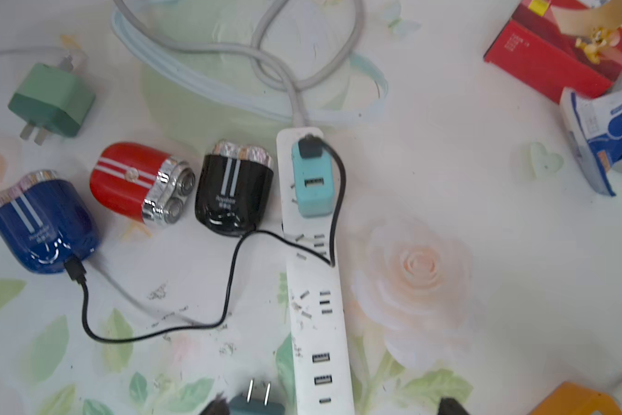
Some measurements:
Input: What's the approach distance from the fingertips to the long white power strip at (319, 320)?
Output: around 11.9cm
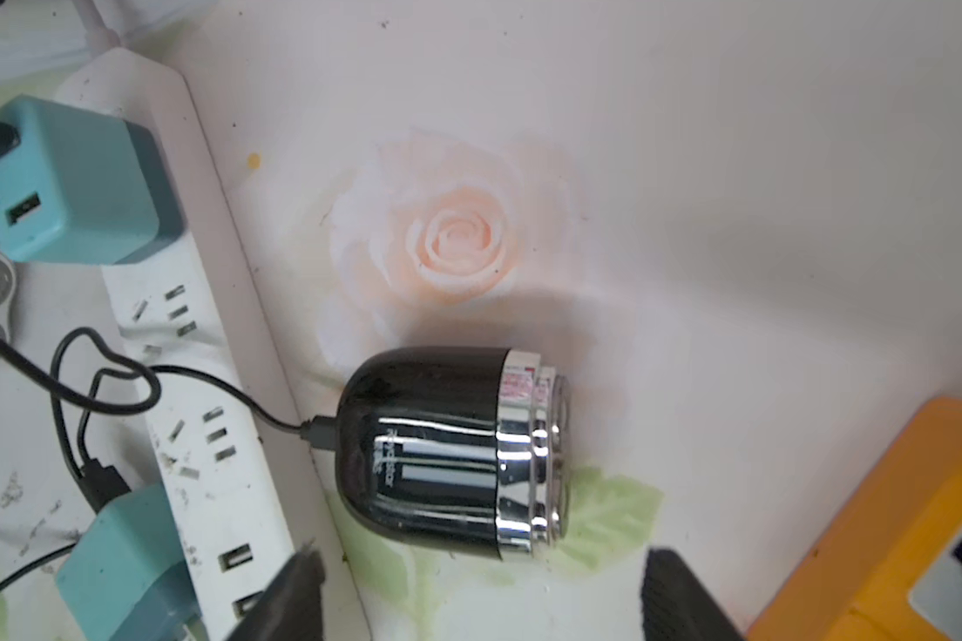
Input: What's the approach distance from the fingertips to the black shaver at (438, 451)?
Output: around 6.2cm
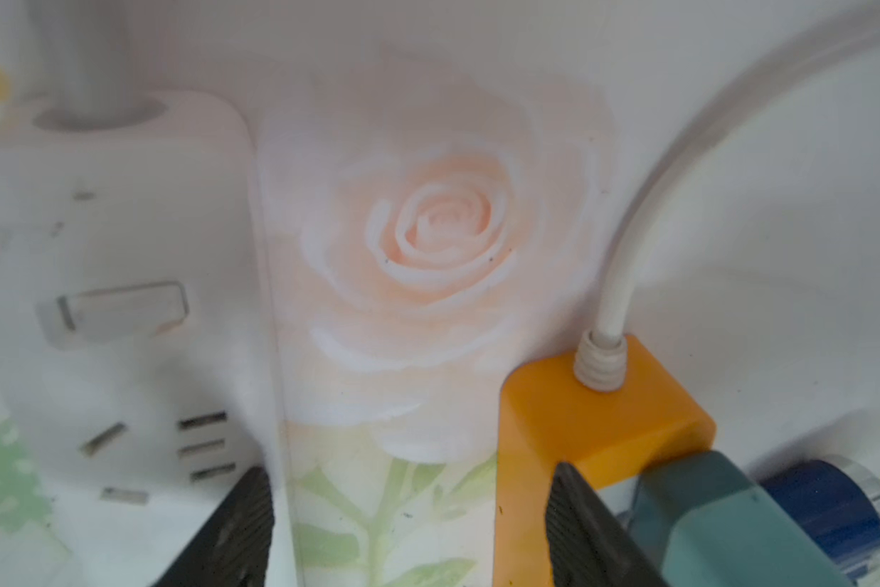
Input: What's the approach distance from the fingertips to the orange plastic power strip at (597, 412)?
Output: around 3.3cm
